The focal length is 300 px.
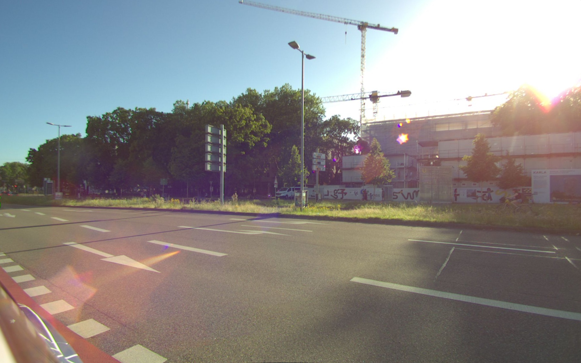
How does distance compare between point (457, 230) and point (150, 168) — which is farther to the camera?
point (150, 168)

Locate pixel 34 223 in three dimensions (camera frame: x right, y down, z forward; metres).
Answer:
(-11.43, 1.90, 13.69)

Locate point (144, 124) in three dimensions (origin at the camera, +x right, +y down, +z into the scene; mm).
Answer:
(-27440, -10563, 58549)

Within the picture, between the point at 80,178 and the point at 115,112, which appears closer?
the point at 115,112

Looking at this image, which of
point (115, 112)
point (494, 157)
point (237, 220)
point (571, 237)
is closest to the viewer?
point (571, 237)

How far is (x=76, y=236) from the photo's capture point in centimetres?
973

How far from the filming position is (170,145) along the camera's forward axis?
5925 cm

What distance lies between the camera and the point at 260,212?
15751 mm

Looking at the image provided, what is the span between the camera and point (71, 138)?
7573 cm

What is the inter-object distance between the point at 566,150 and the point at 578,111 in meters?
9.61

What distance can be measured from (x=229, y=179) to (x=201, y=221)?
35.4 m

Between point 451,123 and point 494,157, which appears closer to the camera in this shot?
point 494,157

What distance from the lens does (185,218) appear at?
575 inches

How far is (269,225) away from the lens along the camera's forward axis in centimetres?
1133

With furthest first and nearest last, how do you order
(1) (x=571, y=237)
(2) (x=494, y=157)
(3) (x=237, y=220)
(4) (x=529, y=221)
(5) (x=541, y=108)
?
1. (5) (x=541, y=108)
2. (2) (x=494, y=157)
3. (3) (x=237, y=220)
4. (4) (x=529, y=221)
5. (1) (x=571, y=237)

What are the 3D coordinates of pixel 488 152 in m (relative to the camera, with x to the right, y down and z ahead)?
(15.98, -2.13, 23.82)

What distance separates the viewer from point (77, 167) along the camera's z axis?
72.6m

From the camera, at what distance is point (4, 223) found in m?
14.1

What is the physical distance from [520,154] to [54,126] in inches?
2196

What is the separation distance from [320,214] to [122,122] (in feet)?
221

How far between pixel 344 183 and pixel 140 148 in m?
42.2

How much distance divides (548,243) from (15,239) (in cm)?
1456

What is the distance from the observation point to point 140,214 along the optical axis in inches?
691
